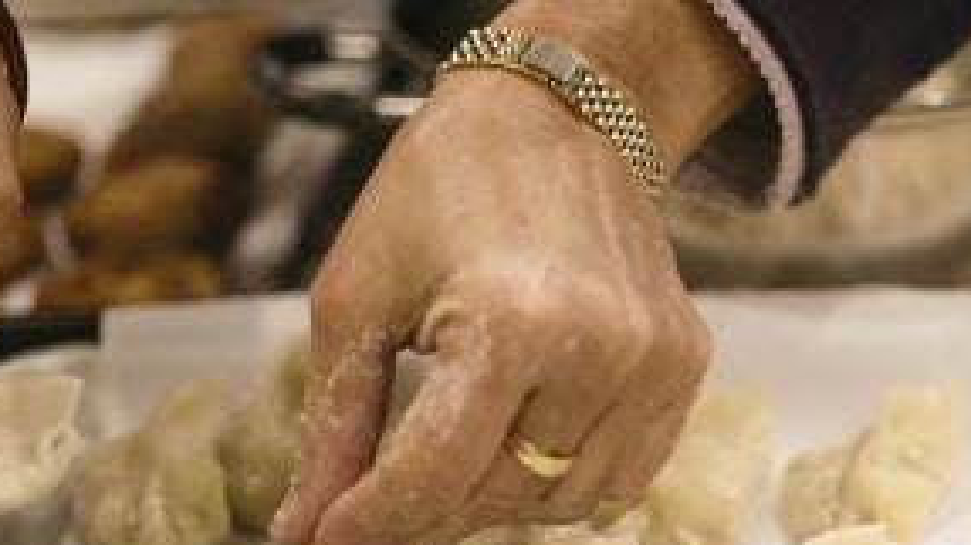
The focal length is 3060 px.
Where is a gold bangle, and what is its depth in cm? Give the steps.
Pixel: (566, 89)
Edge pixels: (471, 28), (664, 167)
Apparent size = √((664 - 471)² + (167 - 28)²) = 238 px
Real size ≈ 6.1 cm
Depth = focal length · real size / apparent size = 3060 · 6.1 / 238 = 78.4 cm
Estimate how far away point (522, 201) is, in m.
0.760
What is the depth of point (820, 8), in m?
0.836
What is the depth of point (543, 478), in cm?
77.1
